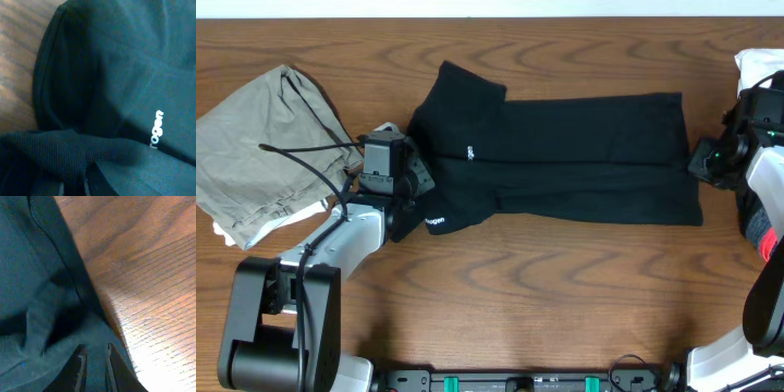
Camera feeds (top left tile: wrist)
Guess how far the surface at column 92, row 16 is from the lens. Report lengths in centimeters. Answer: Roughly 15.1 cm from the viewpoint.
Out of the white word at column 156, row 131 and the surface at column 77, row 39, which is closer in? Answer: It's the surface at column 77, row 39.
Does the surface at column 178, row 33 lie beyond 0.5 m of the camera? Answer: no
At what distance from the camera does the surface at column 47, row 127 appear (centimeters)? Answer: Around 12.6 cm.
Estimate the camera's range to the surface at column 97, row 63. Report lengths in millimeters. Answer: It's 152 mm away.
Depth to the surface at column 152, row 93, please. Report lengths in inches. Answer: 7.2 in from the camera.
